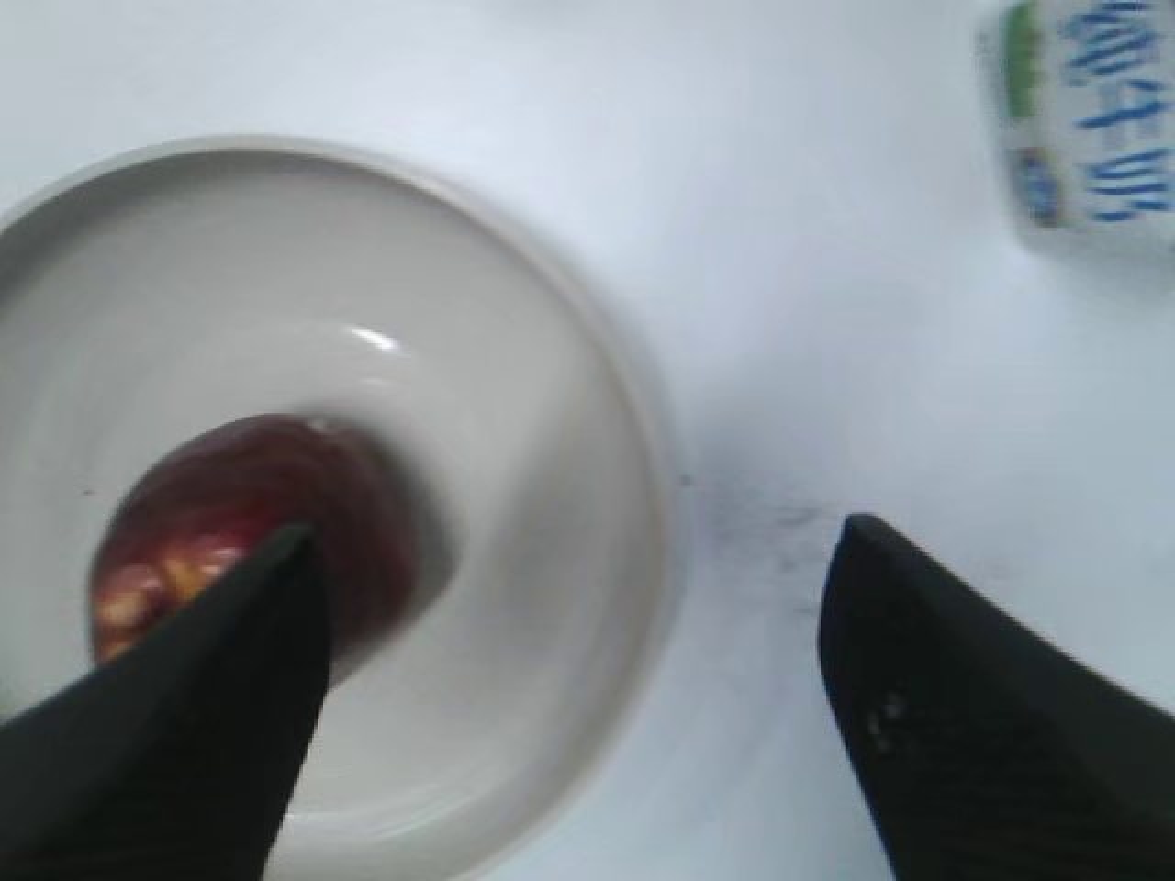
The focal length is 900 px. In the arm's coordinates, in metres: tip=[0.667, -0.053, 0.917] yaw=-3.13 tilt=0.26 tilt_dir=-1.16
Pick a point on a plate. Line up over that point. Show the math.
Plate: at (193, 289)
Going straight down, the gripper lands at: (622, 411)
Offset right in the image ≈ -0.116 m
Offset up in the image ≈ 0.034 m
Image right, in the arm's axes = (cos(yaw), sin(yaw)) = (cos(-3.13), sin(-3.13)) = (-1.000, -0.012)
Image up, in the arm's axes = (-sin(yaw), cos(yaw)) = (0.012, -1.000)
Move = offset right × image right + offset up × image up = -0.116 × (-1.000, -0.012) + 0.034 × (0.012, -1.000) = (0.116, -0.033) m
Target = tip + move = (0.667, -0.053) + (0.116, -0.033) = (0.783, -0.086) m
Distance to move = √(0.116² + (-0.033)²) = 0.121 m
Lined up already (within 0.02 m)? 0.121 ≥ 0.02, so no
